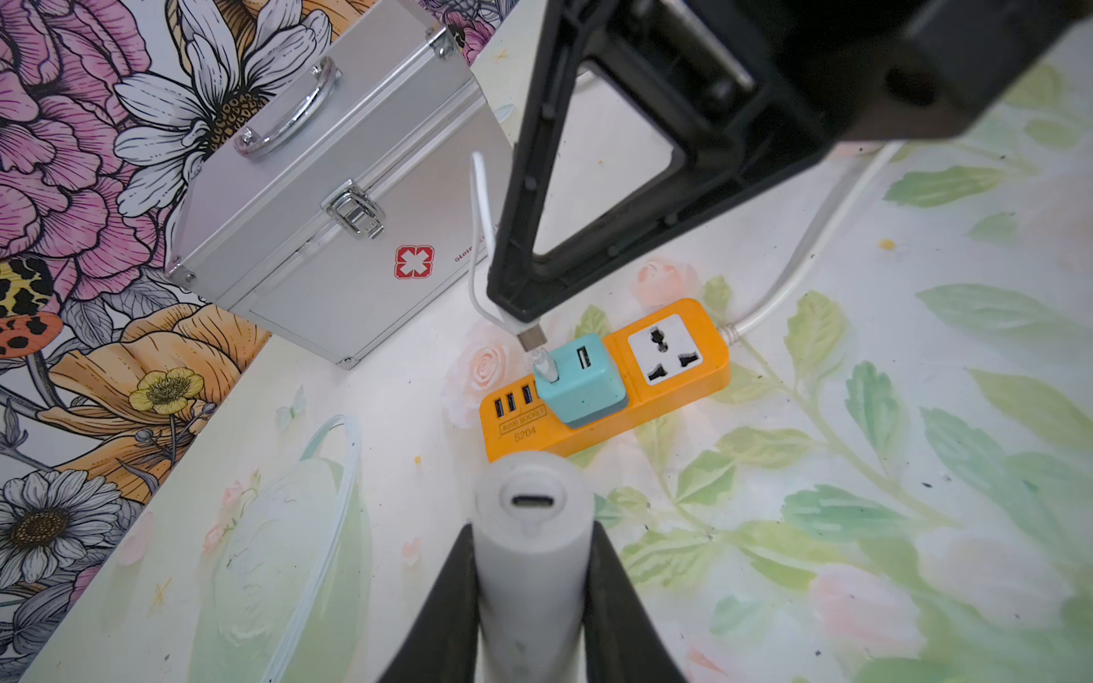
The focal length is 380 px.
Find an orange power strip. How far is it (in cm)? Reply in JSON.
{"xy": [529, 428], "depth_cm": 24.6}
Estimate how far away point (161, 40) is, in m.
0.37
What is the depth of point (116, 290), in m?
0.40
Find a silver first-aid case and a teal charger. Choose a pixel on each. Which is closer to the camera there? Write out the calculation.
Silver first-aid case: at (320, 238), depth ≈ 29.4 cm
Teal charger: at (586, 394), depth ≈ 20.0 cm
Comparison: 20.0 < 29.4
Closer: teal charger
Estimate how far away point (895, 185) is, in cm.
24.5
